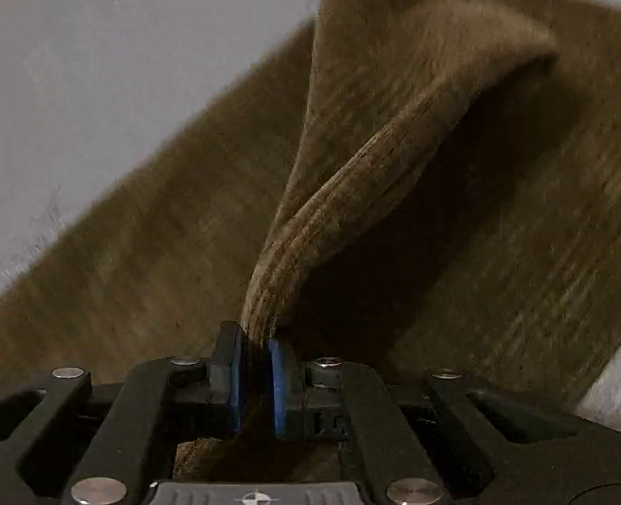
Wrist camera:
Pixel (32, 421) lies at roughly 7.0 cm from the camera.
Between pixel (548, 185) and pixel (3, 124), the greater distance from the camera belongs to pixel (3, 124).
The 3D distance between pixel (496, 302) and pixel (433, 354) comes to 2.7 cm.
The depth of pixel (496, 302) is 17.1 cm.
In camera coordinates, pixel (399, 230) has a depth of 18.9 cm.
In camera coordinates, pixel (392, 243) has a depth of 18.8 cm.
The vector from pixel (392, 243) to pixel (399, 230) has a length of 0.6 cm.
